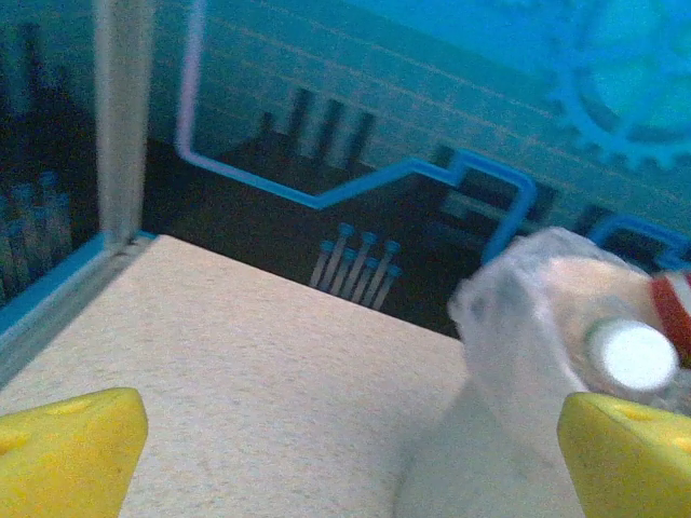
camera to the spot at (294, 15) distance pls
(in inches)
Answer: roughly 19.2 in
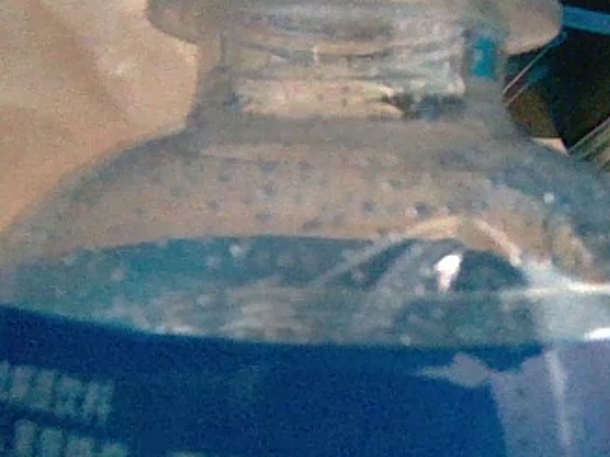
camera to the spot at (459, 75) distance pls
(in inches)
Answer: roughly 2.9 in
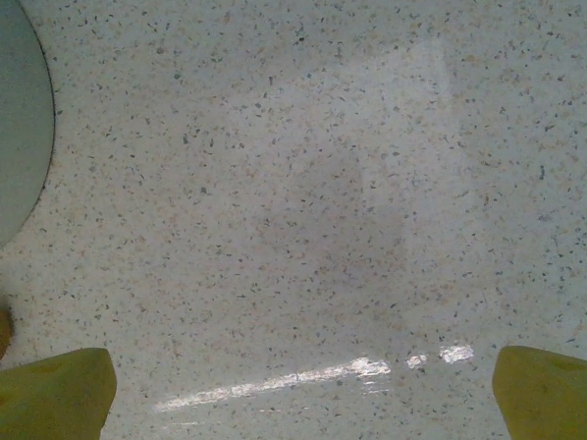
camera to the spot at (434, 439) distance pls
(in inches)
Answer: roughly 9.2 in
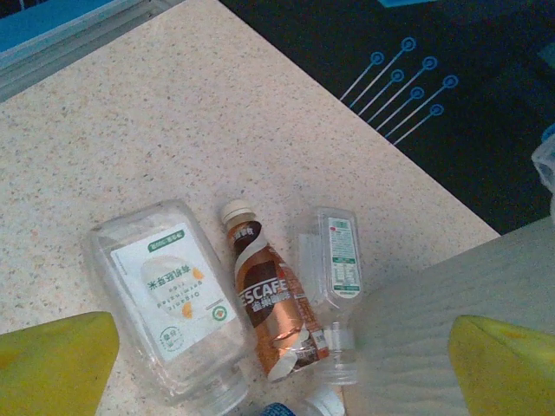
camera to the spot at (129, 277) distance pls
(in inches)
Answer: roughly 9.4 in
